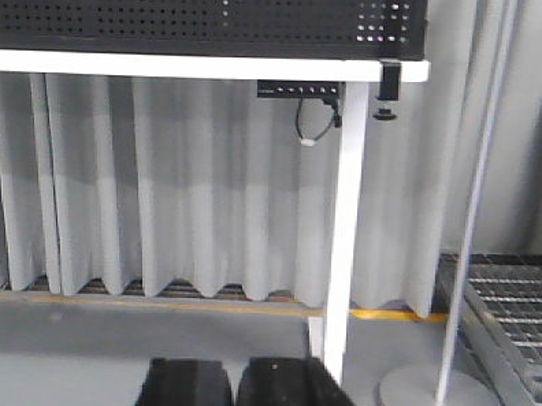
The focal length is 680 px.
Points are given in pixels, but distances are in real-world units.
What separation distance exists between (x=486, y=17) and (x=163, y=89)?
2.747ft

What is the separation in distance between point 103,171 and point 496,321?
107.0 centimetres

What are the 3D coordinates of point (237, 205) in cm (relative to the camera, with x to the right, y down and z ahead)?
(-9.6, 0.8, 192.0)

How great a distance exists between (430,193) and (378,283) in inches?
12.17

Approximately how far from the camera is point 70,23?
3.407 ft

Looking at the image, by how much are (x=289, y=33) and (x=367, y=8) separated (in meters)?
0.121

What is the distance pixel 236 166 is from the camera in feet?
6.146

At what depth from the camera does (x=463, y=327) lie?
1.882 metres

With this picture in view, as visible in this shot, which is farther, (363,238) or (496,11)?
(363,238)

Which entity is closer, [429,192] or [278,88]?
[278,88]

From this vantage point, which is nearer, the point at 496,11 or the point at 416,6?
the point at 416,6

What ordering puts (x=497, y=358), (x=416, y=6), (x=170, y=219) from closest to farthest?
(x=416, y=6) < (x=497, y=358) < (x=170, y=219)

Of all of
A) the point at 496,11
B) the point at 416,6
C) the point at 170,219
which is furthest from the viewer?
the point at 170,219

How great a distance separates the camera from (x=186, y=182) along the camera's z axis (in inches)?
73.89

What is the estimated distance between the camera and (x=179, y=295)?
199.1 centimetres

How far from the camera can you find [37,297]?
1.960 metres

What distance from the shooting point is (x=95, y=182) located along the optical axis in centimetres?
185.9

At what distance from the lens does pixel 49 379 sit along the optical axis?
1.625 m

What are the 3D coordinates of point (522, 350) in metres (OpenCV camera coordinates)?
(0.549, 0.326, 1.518)

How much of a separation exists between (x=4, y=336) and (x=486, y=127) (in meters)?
1.317

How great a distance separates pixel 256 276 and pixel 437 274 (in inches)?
20.65

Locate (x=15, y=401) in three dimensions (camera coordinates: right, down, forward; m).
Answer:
(-0.594, 0.463, 1.542)

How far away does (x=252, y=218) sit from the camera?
6.231 feet
